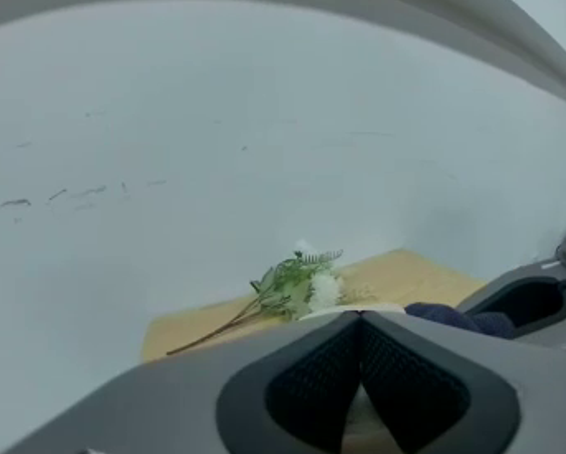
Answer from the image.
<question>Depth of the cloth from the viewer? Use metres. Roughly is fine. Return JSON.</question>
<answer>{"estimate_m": 0.11}</answer>
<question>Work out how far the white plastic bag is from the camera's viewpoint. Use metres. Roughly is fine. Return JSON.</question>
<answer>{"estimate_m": null}</answer>
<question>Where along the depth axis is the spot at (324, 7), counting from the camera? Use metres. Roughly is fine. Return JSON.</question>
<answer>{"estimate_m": 0.42}</answer>
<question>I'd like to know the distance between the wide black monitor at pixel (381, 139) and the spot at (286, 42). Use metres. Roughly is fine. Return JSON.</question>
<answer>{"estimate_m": null}</answer>
